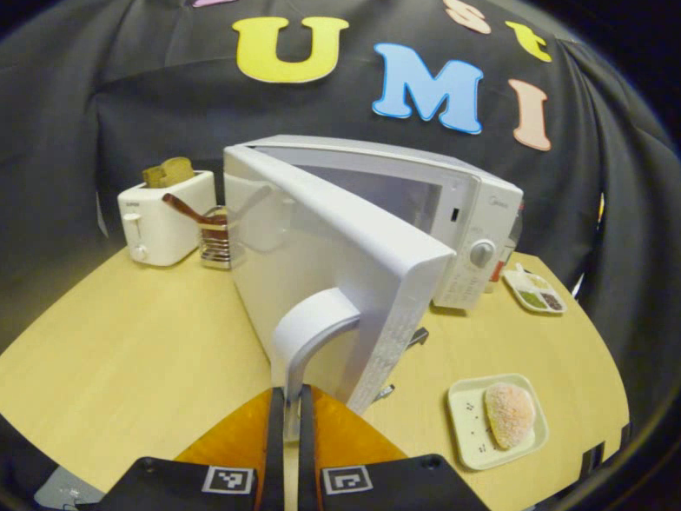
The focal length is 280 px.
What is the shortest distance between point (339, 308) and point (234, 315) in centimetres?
32.8

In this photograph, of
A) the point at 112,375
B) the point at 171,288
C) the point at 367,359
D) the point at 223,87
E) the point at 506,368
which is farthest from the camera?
the point at 223,87

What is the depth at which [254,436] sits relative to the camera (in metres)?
0.083

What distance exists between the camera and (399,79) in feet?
2.238

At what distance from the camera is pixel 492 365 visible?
0.367 metres

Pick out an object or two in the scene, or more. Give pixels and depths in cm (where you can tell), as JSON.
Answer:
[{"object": "pale square plate", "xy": [472, 425], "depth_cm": 25.7}, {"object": "pinkish sugary bun", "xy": [509, 414]}, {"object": "handle", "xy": [308, 330], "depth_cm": 11.8}]

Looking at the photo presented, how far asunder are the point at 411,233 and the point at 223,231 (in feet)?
1.392

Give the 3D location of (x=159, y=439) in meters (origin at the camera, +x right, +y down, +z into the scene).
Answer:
(-0.182, 0.222, 0.183)

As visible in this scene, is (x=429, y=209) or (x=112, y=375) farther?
(x=429, y=209)

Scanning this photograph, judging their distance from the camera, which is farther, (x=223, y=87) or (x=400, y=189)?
(x=223, y=87)

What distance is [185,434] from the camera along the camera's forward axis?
0.201 m

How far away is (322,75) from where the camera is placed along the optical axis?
66.1 cm

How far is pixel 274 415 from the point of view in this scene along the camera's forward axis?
10.3 cm

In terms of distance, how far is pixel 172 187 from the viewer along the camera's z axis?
0.461 m

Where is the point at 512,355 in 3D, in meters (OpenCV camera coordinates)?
(0.313, 0.185, 0.389)

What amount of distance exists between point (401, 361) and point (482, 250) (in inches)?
8.90

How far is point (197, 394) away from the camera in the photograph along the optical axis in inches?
10.03

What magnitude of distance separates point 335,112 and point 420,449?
900 millimetres
